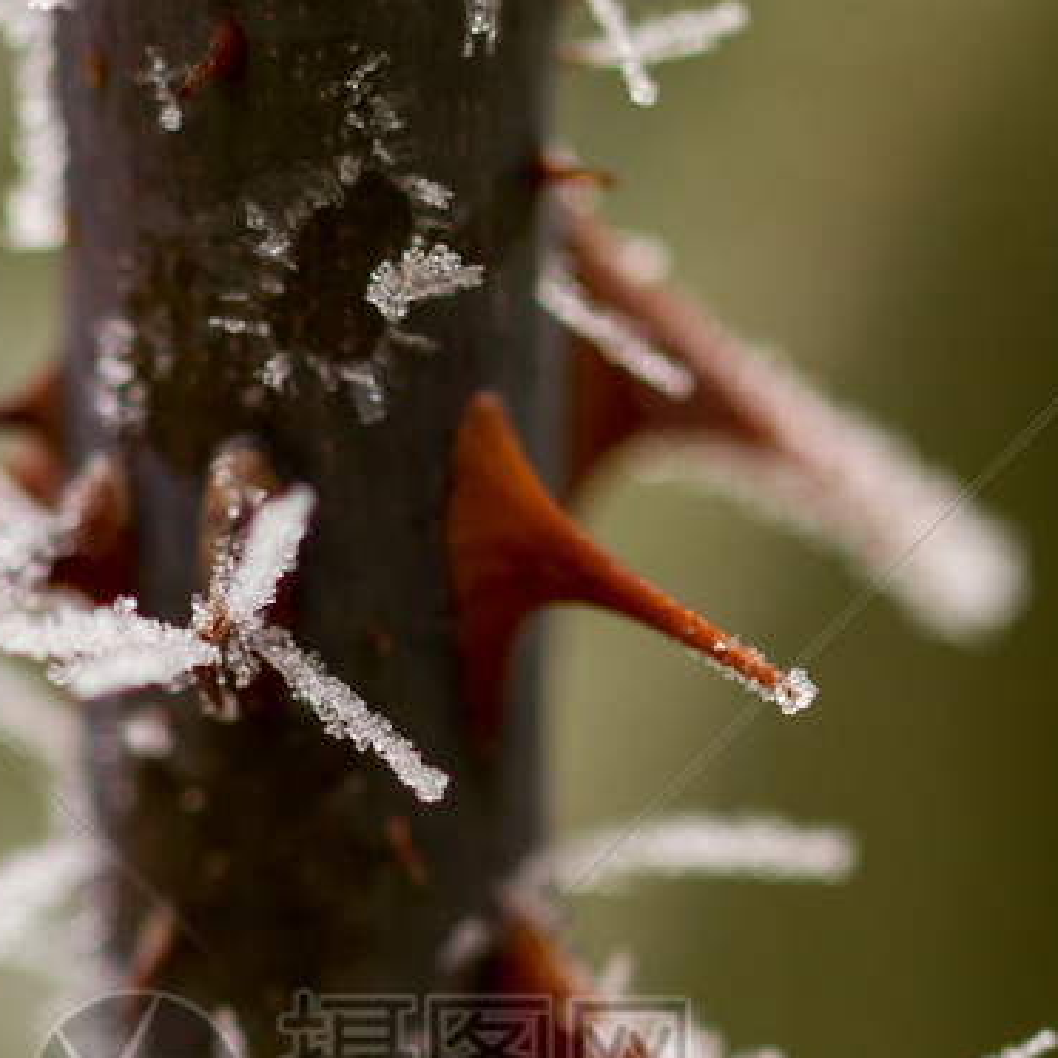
The camera sees the brown thorn @ 550,575 at a depth of 7 centimetres.
Point 439,996 appears at a camera distance of 8 centimetres.
The distance from the camera to the frost-covered thorn @ 766,436 is 8 centimetres.
Along the camera's viewing axis, point 189,291 is 7 centimetres out.
The distance between the lens and point 200,297 is 7 centimetres.
